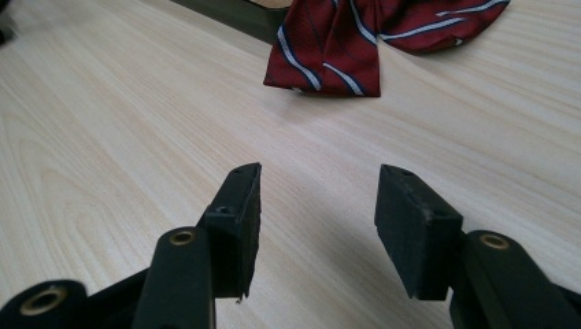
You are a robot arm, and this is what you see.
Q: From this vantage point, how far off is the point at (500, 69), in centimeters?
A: 15.6
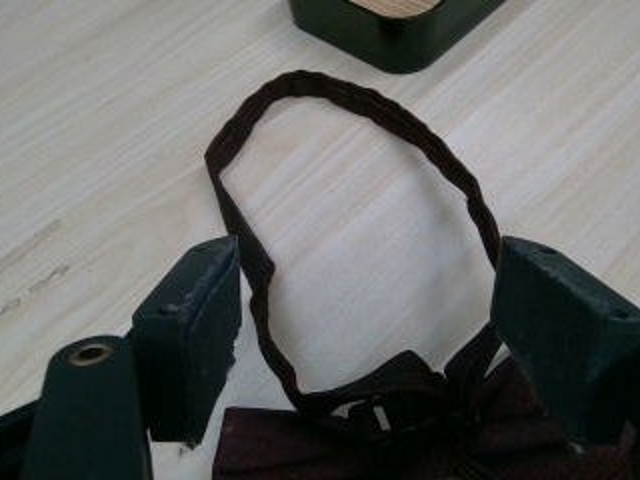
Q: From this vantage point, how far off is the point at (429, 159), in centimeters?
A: 18.6
